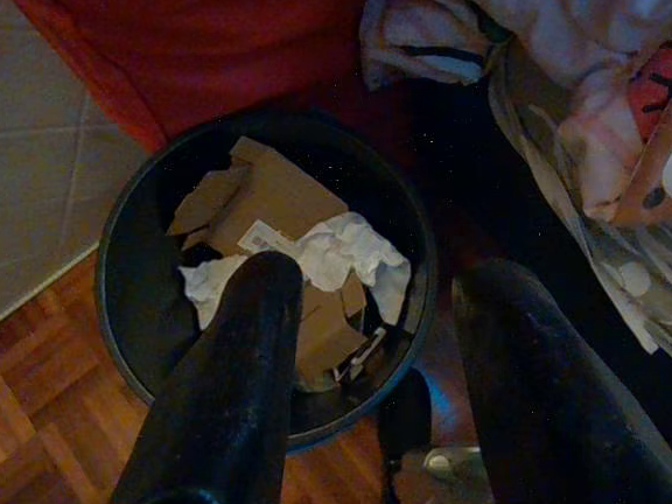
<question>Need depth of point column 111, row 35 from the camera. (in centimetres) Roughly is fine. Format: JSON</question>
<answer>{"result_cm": 23}</answer>
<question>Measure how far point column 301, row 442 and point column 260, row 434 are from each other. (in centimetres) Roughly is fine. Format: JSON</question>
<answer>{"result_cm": 28}</answer>
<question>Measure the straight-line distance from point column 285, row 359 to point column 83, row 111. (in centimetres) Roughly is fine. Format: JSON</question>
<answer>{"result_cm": 42}</answer>
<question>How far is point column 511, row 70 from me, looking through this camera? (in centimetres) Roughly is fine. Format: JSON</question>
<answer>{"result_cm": 36}</answer>
